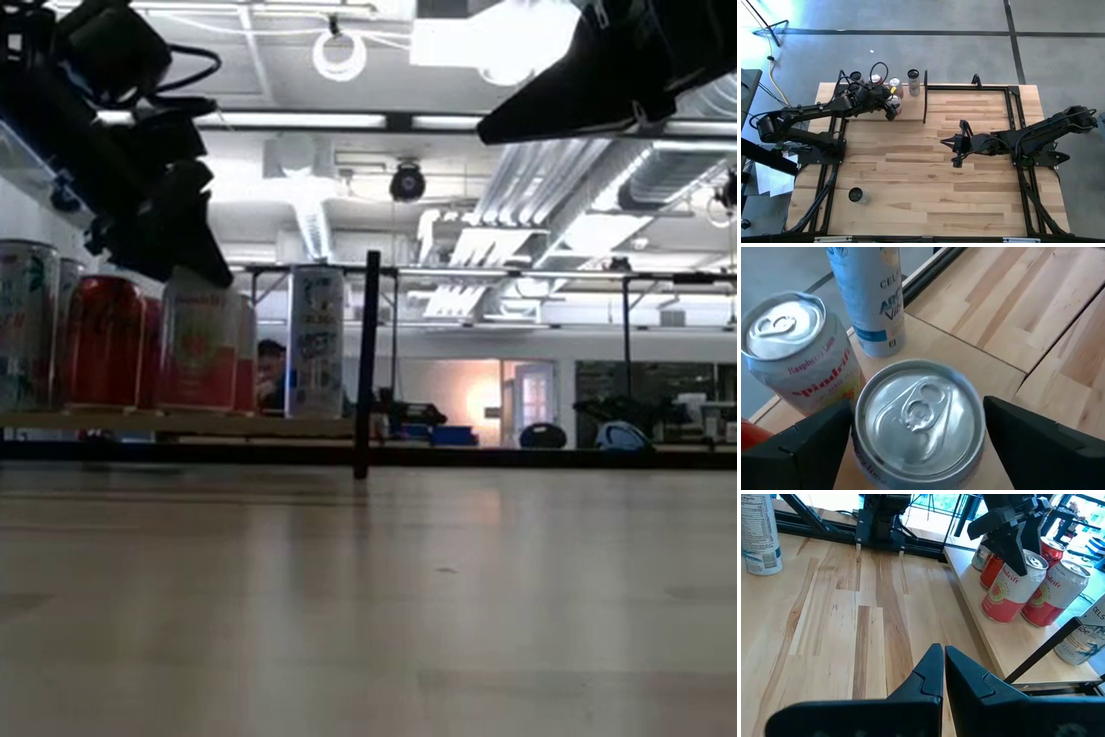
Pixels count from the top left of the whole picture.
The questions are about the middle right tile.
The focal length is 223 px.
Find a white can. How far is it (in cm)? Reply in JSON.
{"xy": [796, 354], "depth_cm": 11.9}
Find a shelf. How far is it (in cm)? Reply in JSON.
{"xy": [952, 346], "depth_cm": 26.3}
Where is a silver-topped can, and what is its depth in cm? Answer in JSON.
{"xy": [918, 415], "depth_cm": 9.4}
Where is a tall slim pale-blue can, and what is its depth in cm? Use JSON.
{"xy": [874, 294], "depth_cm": 18.0}
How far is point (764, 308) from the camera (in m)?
0.14
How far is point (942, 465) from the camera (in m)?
0.09
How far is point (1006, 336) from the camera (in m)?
0.32
